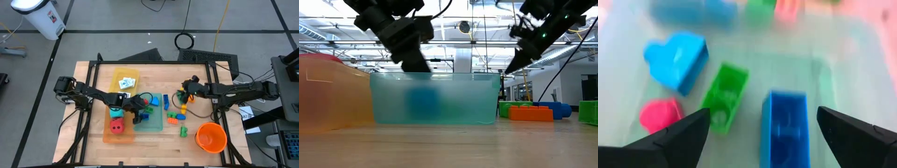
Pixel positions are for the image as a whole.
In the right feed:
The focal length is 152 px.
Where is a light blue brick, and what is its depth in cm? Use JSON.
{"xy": [678, 59], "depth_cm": 15.6}
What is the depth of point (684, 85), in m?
0.16
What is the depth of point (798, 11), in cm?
24.5
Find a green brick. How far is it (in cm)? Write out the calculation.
Location: (724, 97)
Edge pixels: (707, 91), (739, 104)
Size in the image = √((739 - 707)² + (104 - 91)²) = 35 px
Real size ≈ 3.1 cm
Distance from the camera = focal length · real size / size in the image = 152 · 3.1 / 35 = 13.5 cm
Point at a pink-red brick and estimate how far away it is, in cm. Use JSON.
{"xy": [659, 114], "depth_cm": 13.2}
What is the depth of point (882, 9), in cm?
27.0
